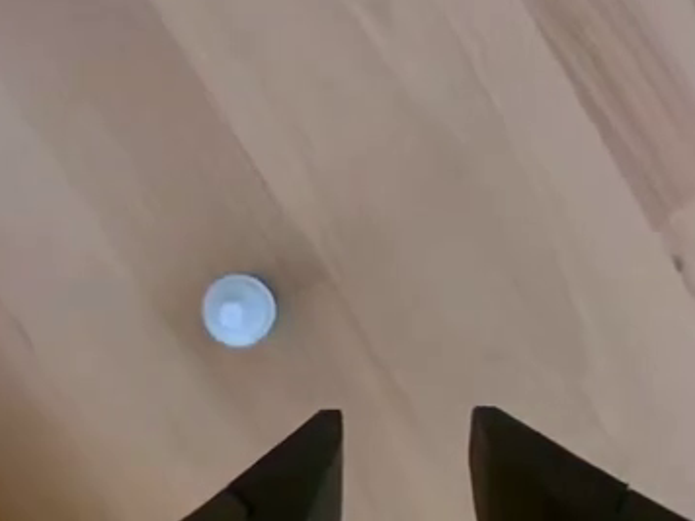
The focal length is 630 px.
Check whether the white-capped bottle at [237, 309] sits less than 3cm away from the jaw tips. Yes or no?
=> No
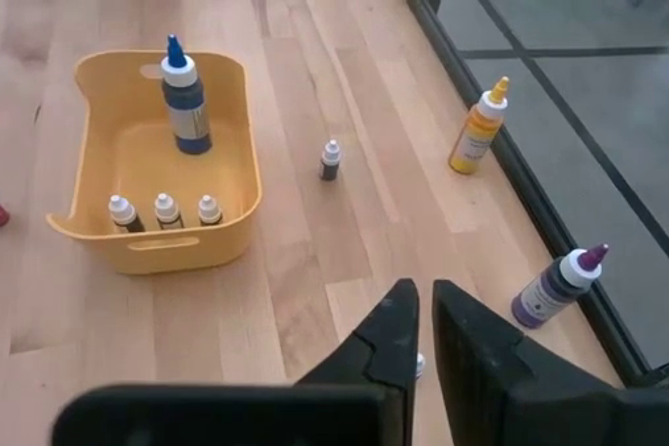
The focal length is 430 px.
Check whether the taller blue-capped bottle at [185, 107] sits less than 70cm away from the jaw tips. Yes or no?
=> Yes
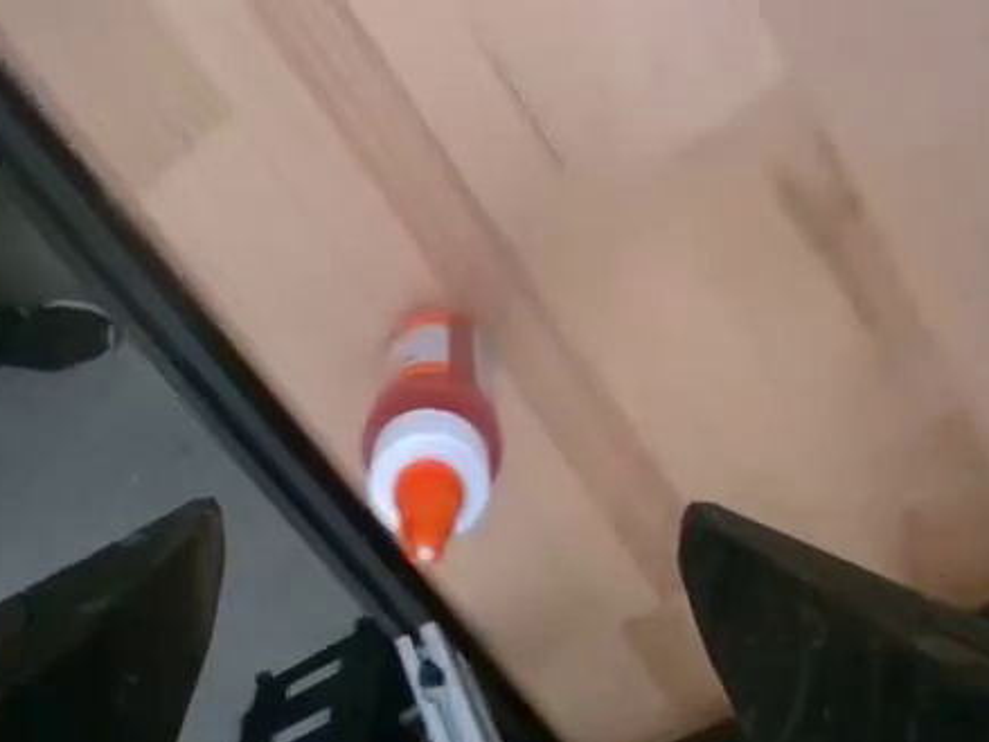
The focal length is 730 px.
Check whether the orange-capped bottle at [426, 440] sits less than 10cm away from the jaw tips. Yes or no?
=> Yes
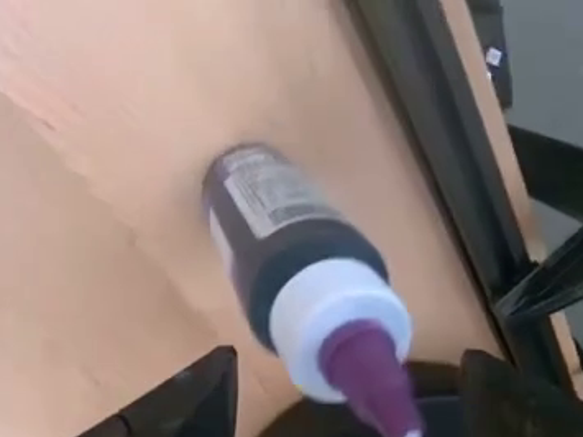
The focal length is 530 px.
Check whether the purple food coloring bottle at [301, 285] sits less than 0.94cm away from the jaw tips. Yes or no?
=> No
